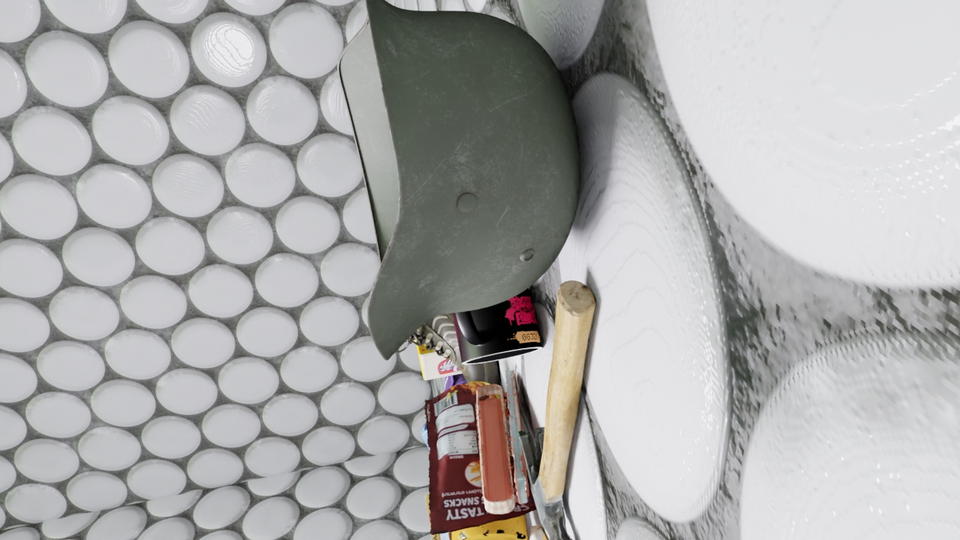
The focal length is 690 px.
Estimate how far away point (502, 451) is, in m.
0.77
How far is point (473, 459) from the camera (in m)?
0.81
